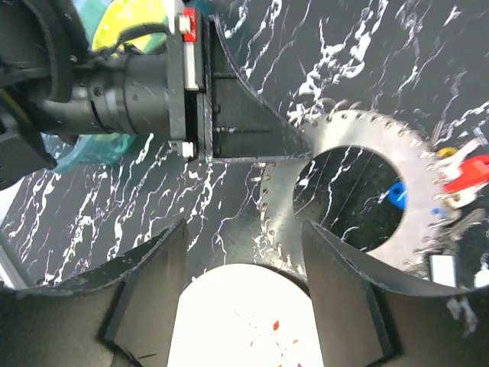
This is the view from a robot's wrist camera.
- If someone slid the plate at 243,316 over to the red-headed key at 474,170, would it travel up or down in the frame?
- Up.
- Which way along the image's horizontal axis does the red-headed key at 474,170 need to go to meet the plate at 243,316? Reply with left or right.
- Left.
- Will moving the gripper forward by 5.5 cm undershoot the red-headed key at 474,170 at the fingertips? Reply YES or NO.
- YES.
